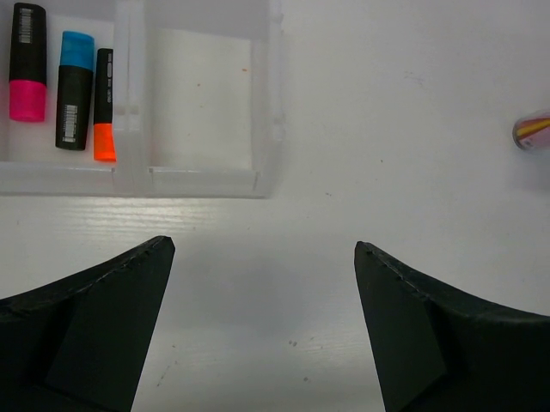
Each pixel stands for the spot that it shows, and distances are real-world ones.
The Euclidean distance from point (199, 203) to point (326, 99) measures 7.1 inches.
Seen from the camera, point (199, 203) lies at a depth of 13.1 inches.
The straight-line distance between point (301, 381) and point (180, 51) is 14.1 inches.
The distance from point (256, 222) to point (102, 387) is 10.1 inches.
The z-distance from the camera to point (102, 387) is 3.7 inches.
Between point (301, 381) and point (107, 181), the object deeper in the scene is point (301, 381).
